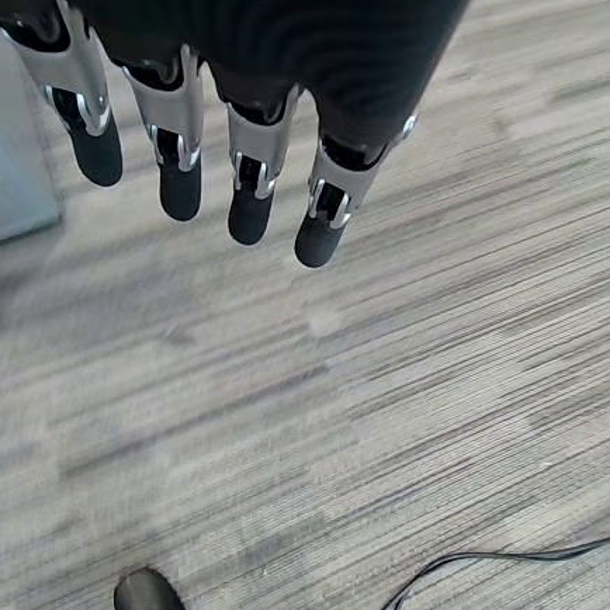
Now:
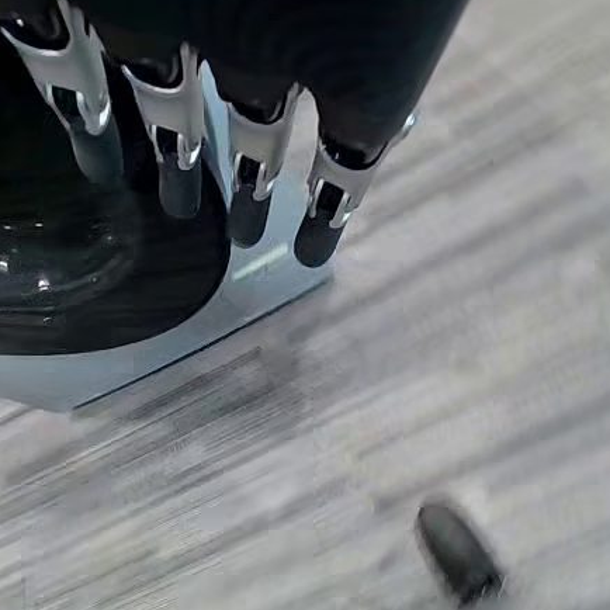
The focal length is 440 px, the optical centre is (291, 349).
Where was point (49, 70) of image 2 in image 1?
on the gripper
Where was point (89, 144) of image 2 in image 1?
on the gripper
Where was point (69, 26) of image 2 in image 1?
on the gripper
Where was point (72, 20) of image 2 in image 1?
on the gripper
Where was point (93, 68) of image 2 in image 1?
on the gripper
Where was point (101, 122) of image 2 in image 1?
on the gripper
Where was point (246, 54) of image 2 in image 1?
on the gripper
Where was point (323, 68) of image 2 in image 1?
on the gripper
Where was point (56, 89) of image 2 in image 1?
on the gripper
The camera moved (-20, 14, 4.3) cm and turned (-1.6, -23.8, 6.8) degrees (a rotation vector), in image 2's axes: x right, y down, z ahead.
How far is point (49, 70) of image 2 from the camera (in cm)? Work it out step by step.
Same point in image 1: it moves with the camera, so can't triangulate
Depth by eye ≈ 9.7 cm
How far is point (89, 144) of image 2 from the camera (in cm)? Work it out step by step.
Same point in image 1: it moves with the camera, so can't triangulate
Depth by eye ≈ 12.3 cm
